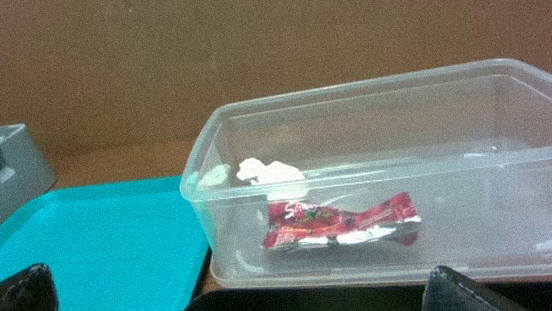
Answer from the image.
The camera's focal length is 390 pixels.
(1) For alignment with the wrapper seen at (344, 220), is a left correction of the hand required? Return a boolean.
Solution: False
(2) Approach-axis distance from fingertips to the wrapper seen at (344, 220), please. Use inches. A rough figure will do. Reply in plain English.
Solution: Depth-wise, along the approach, the wrapper seen at (344, 220) lies in front of the fingers by 7 in.
